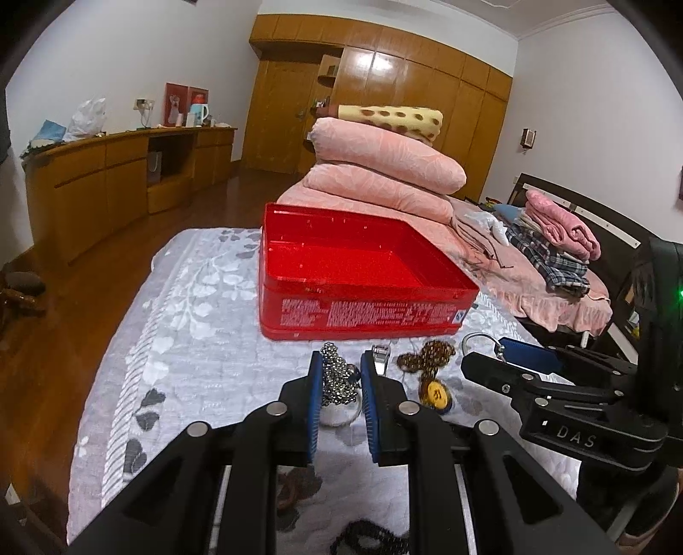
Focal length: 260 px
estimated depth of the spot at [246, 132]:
10.9ft
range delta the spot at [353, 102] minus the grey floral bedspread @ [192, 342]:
8.0ft
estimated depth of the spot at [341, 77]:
8.1ft
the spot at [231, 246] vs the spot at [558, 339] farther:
the spot at [558, 339]
